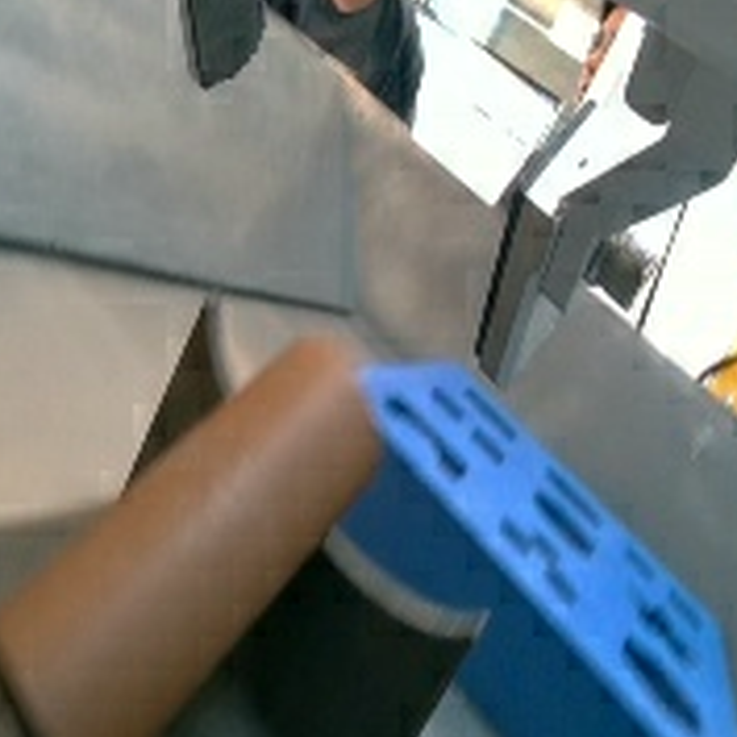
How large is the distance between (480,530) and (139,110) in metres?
0.295

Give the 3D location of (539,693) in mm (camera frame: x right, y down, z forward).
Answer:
(74, 106, 298)

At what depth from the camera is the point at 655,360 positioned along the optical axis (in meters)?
0.578

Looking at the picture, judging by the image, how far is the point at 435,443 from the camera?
1.225 ft

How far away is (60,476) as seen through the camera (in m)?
0.238

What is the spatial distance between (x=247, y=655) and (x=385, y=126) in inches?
21.52

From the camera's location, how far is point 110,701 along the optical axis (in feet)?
0.440

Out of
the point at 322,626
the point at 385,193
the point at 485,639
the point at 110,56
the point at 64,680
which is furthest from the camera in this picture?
the point at 385,193

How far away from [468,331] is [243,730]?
45.9 cm

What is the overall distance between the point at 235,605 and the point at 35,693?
4.5cm

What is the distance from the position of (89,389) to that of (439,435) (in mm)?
189

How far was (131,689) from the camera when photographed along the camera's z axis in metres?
0.137

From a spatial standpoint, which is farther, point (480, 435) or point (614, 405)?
point (614, 405)

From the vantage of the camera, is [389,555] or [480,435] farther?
[480,435]

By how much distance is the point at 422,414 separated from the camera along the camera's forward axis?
0.382 meters

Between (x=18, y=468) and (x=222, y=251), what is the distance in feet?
0.880

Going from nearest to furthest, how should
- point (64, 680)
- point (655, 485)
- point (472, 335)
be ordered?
point (64, 680)
point (655, 485)
point (472, 335)

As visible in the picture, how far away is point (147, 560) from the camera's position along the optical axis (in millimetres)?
145

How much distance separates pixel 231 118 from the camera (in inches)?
19.97

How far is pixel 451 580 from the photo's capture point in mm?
313

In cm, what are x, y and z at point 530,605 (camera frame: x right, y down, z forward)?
(7.1, 7.8, 29.9)

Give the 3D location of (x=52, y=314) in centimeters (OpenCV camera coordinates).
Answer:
(-15.6, -2.0, 30.8)
